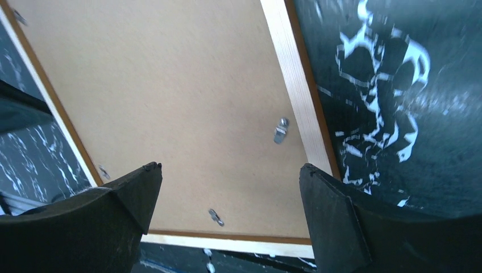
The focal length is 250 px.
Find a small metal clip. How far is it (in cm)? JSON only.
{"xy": [282, 129], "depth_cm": 19.4}
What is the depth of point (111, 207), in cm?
9.1
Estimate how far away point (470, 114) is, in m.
0.146
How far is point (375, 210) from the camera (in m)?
0.075
